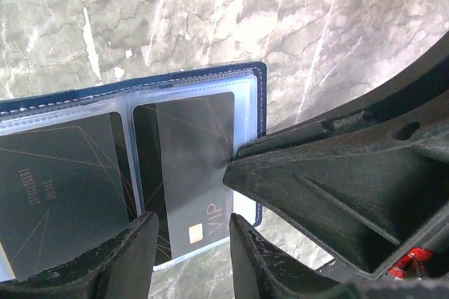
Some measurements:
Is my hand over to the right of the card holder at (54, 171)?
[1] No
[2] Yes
[2] Yes
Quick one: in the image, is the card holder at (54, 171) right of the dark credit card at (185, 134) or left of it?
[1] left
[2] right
[1] left
